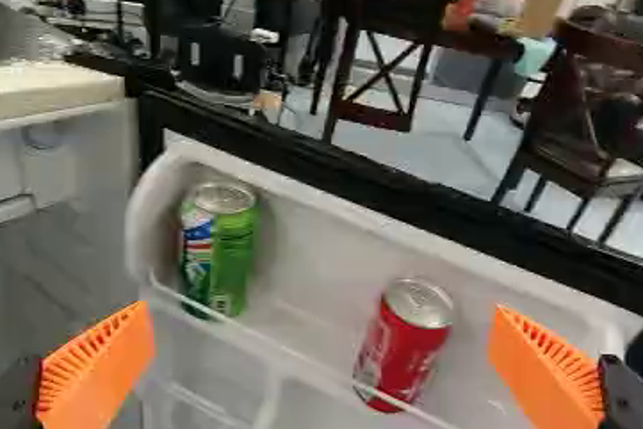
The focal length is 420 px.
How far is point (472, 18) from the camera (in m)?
2.03
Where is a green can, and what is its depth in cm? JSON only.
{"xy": [221, 209], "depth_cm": 33.1}
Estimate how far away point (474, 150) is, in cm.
287.5
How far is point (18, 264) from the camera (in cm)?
62.1
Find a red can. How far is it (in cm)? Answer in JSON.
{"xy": [406, 335], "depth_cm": 29.8}
